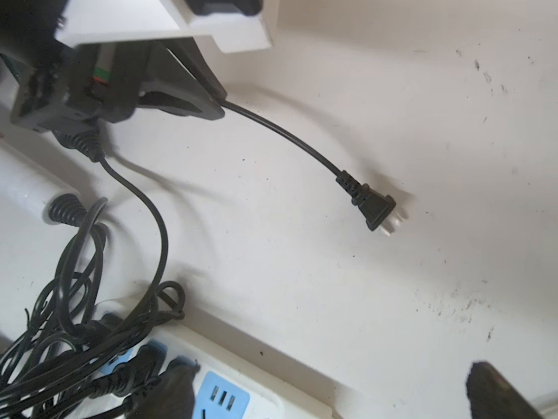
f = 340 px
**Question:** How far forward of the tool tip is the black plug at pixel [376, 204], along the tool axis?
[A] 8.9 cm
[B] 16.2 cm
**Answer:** [B]

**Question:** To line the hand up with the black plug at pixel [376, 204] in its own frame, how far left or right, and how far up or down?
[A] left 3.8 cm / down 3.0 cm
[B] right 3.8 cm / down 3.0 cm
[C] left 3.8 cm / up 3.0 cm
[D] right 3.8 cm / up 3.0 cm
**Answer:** [B]

